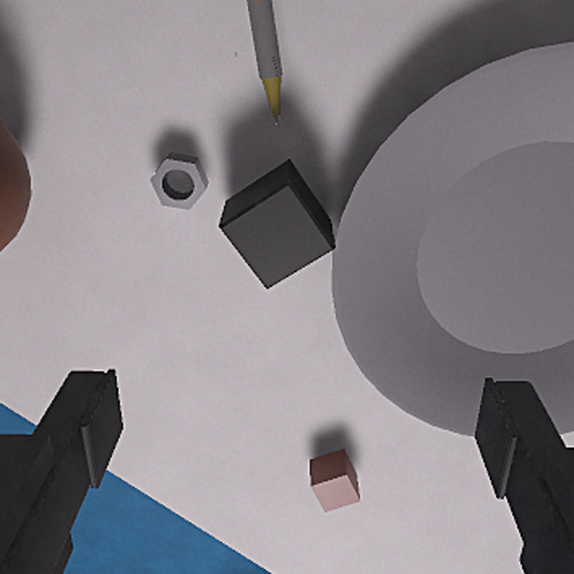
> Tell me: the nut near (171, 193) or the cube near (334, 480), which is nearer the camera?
In this photo, of the nut near (171, 193) and the cube near (334, 480), the one closer to the camera is the nut.
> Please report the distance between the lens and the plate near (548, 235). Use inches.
The range from the camera to the plate near (548, 235) is 10.4 inches.
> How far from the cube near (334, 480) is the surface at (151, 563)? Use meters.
The Euclidean distance from the surface at (151, 563) to the cube near (334, 480) measures 1.141 meters.
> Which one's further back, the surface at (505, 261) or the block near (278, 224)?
Of the surface at (505, 261) and the block near (278, 224), the one with the larger depth is the surface at (505, 261).
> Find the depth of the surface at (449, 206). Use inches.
From the lens, the surface at (449, 206) is about 10.2 inches away.
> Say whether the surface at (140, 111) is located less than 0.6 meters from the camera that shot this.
Yes.
